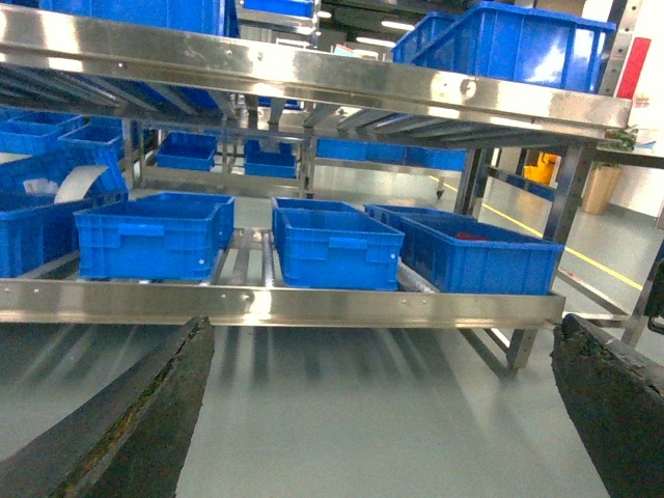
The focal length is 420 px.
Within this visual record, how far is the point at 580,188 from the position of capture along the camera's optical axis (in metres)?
1.195

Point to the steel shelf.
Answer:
(281, 303)

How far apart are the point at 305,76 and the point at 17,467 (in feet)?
3.068

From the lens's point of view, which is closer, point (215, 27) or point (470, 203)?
point (215, 27)

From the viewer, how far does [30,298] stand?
0.949m

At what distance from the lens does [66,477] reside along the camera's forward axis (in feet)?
0.216

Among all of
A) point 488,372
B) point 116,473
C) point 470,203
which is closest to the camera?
point 116,473

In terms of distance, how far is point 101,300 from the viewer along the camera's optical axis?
970 millimetres

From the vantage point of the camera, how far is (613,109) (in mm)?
1015

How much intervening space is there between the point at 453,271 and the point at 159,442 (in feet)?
3.798

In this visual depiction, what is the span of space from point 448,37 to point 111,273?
3.515ft

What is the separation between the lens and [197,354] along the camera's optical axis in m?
0.106

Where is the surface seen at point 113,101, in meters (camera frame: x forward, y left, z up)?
(1.546, 0.853, 0.587)

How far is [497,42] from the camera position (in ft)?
3.182

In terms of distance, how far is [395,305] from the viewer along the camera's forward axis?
3.741 ft

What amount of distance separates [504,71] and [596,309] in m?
0.821

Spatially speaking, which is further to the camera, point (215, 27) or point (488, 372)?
point (488, 372)

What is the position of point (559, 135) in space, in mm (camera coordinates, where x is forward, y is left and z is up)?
(1068, -565, 316)
